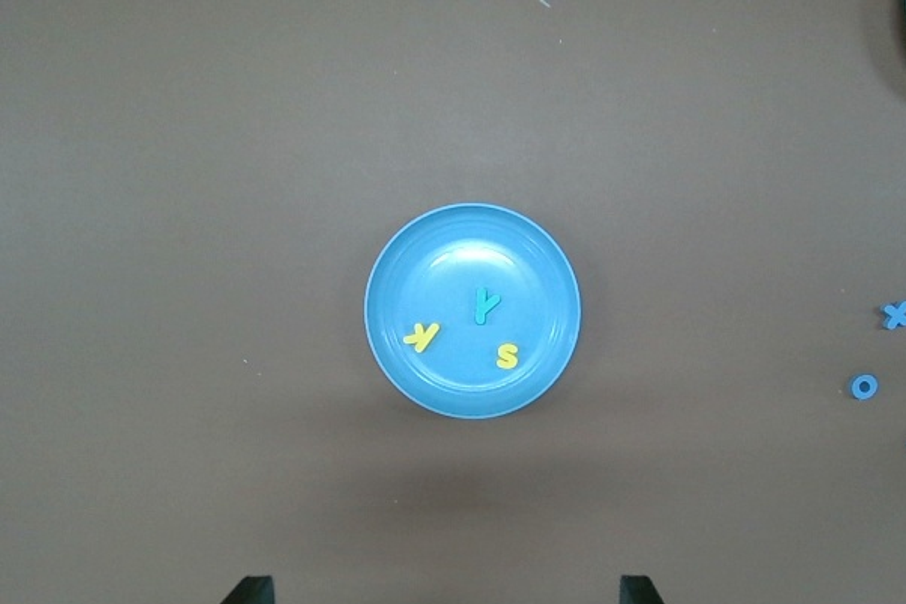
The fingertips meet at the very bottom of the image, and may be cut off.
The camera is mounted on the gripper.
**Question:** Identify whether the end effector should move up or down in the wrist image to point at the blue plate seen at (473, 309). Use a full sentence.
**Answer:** Seen from the hand camera, aiming at the blue plate seen at (473, 309) calls for a shift up.

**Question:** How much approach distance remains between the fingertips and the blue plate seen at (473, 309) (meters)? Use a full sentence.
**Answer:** Depth-wise, along the approach, the blue plate seen at (473, 309) lies in front of the fingers by 0.399 m.

